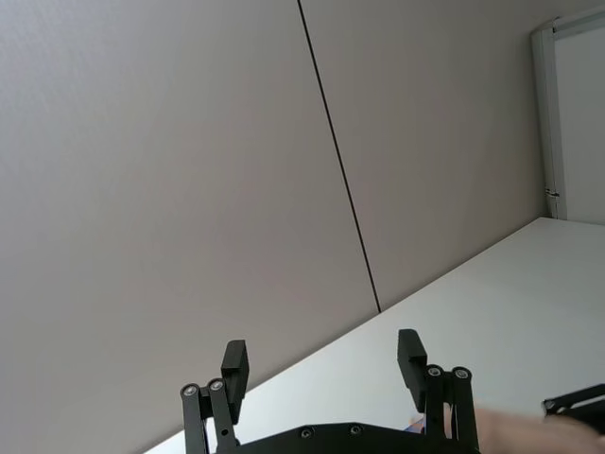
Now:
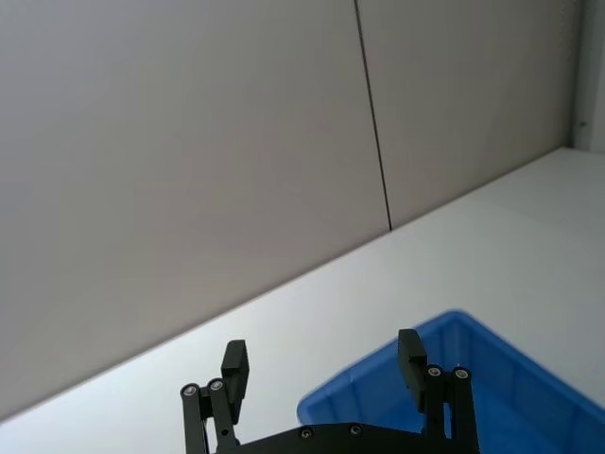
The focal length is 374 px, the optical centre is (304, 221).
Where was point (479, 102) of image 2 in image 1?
[453, 181]
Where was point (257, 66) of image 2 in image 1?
[235, 164]
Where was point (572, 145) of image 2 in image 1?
[550, 215]
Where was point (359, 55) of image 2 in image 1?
[333, 147]
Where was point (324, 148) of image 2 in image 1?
[305, 236]
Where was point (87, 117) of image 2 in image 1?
[67, 223]
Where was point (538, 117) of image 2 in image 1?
[512, 191]
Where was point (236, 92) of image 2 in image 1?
[215, 189]
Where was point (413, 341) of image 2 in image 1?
on the gripper
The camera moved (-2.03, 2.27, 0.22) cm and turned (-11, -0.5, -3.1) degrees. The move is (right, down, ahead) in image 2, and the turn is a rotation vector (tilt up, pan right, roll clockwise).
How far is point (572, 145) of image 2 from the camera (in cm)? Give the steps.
Same point in image 1: (550, 215)
Lens distortion: small
Corrected for the turn = (550, 215) rotated by (11, 0.5, 3.1) degrees = (561, 156)
Parallax in x = 561 - 572 = -11 px
Pixels from centre = 561 - 304 = 257 px
Depth = (focal length * move right - pixels from centre * move ahead) / parallax = (374 * (-2.03) - 257 * 0.22) / (-11) = (-759.22 - 56.54) / (-11) = -815.76 / (-11) = 74.2 cm
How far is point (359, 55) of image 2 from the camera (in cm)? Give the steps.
Same point in image 1: (333, 147)
Lens distortion: small
Corrected for the turn = (333, 147) rotated by (11, 0.5, 3.1) degrees = (344, 70)
Parallax in x = 344 - 359 = -15 px
Pixels from centre = 344 - 304 = 40 px
Depth = (focal length * move right - pixels from centre * move ahead) / parallax = (374 * (-2.03) - 40 * 0.22) / (-15) = (-759.22 - 8.8) / (-15) = -768.02 / (-15) = 51.2 cm
